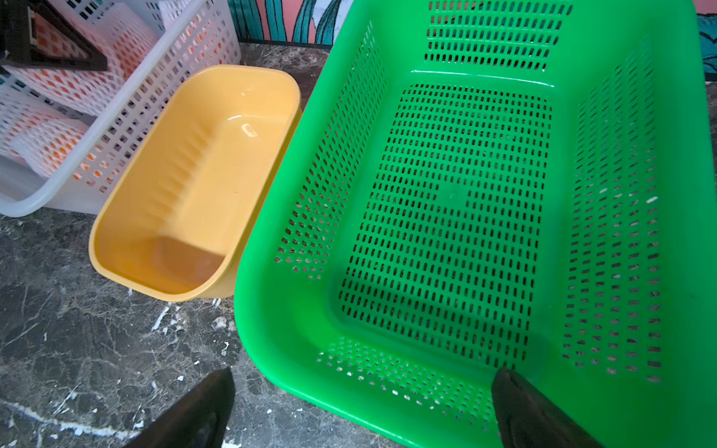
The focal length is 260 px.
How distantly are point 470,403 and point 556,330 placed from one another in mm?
99

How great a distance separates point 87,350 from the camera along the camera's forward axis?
28.8 centimetres

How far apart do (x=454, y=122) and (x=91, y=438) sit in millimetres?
484

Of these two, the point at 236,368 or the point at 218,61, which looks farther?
the point at 218,61

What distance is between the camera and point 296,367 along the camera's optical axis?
155mm

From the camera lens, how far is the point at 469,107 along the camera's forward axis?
0.311 meters

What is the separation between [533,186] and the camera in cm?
26.3

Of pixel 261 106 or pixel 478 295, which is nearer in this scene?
pixel 478 295

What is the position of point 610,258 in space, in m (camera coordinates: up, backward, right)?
(-0.023, -0.183, 0.178)

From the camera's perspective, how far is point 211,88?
326mm

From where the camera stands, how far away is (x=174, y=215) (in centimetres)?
32.1

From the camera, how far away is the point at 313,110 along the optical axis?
0.221 m

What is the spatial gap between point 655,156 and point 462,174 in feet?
0.452

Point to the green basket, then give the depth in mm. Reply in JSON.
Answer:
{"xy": [273, 316], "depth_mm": 182}

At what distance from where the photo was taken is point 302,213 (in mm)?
215

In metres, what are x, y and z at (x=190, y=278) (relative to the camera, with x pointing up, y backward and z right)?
(-0.057, -0.292, -0.186)

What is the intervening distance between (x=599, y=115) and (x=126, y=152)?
18.61 inches
